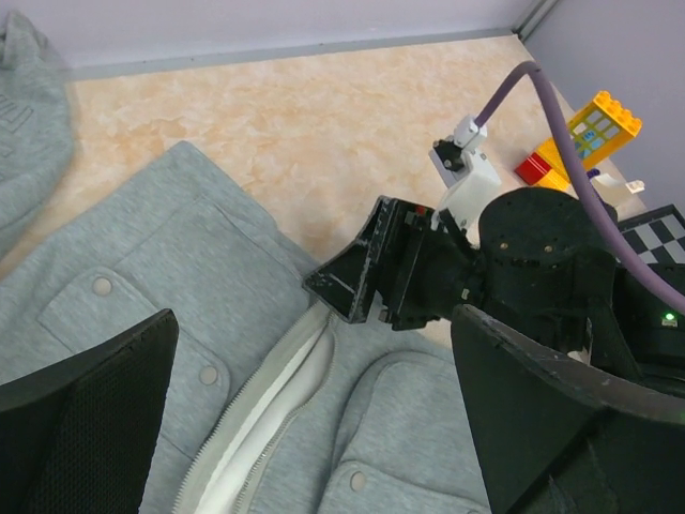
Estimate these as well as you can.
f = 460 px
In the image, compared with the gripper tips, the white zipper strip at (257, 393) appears lower.
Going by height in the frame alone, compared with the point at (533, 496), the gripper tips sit higher.
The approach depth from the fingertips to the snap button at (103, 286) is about 14.7 centimeters.
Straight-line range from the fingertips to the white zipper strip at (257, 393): 26.3 centimeters.
